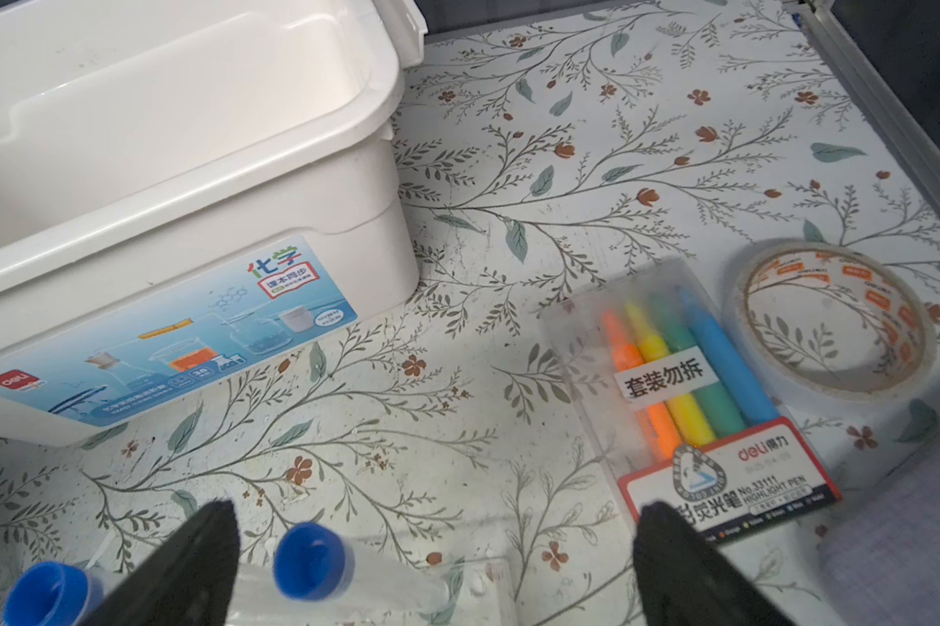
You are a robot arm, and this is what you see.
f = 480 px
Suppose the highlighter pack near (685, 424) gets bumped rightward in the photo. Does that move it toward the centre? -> no
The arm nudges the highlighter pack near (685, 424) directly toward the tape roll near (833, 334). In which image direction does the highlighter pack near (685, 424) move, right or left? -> right
